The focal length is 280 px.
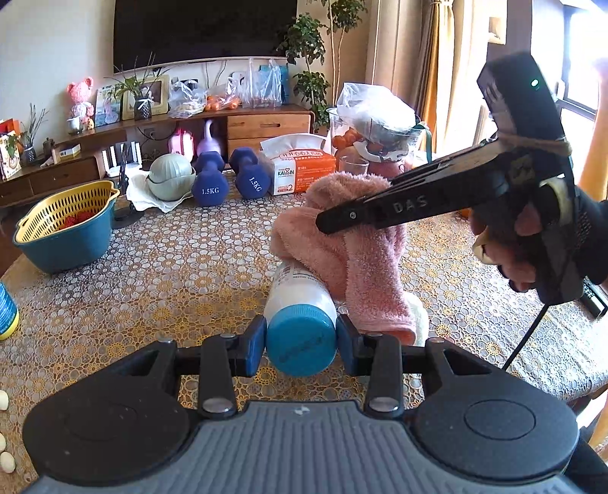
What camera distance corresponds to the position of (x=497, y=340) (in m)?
0.26

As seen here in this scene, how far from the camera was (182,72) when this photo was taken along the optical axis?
143.5cm

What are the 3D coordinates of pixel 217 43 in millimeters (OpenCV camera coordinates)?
(-507, -1283, 1343)

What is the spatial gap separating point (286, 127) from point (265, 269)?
1.43 meters

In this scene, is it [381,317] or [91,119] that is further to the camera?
[91,119]

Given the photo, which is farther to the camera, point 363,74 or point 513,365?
point 363,74

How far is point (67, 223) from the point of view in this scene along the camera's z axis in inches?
13.76

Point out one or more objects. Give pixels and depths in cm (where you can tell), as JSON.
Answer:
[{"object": "yellow strainer", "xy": [65, 228]}, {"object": "orange tissue pack", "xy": [301, 171], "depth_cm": 50.0}, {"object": "white bottle", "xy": [297, 292]}, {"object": "fluffy pink cloth", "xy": [353, 247], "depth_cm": 20.2}, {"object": "patterned table", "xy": [170, 266], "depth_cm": 33.4}]

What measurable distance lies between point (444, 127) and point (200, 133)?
146.7cm

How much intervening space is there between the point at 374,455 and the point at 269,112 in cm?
167.0

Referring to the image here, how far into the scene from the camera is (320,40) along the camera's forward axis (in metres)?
1.35

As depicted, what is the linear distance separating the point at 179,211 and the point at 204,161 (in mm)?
140

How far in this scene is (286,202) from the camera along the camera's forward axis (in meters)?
0.50

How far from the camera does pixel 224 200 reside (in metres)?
0.47

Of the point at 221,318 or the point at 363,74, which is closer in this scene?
the point at 221,318

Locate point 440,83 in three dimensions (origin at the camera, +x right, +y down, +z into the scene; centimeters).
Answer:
(79.1, -96.3, 125.7)

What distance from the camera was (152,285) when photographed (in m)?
0.30

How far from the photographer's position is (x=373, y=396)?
65 mm
